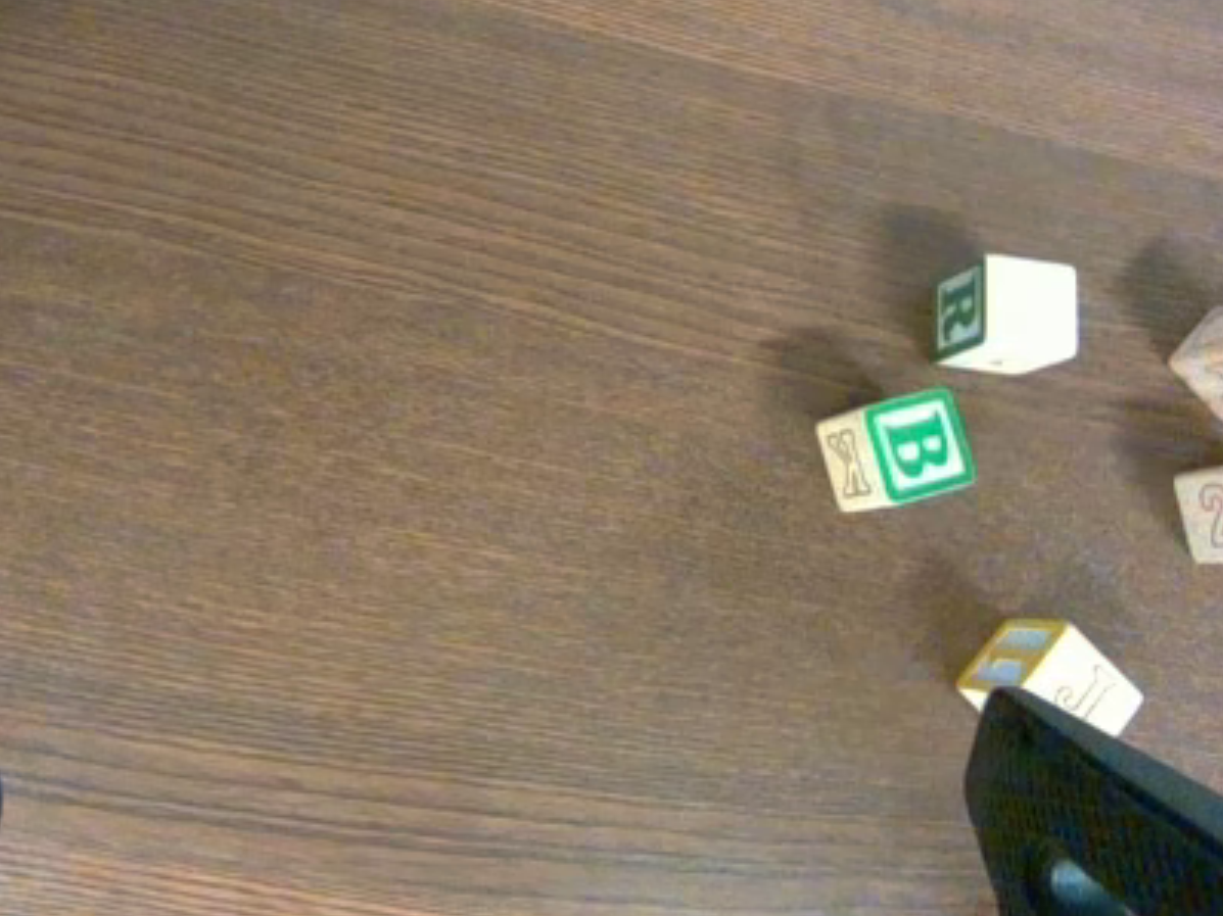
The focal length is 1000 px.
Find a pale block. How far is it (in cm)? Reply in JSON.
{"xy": [1009, 301], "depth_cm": 30.6}
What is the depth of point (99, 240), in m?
0.306
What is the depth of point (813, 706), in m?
0.307
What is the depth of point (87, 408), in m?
0.296
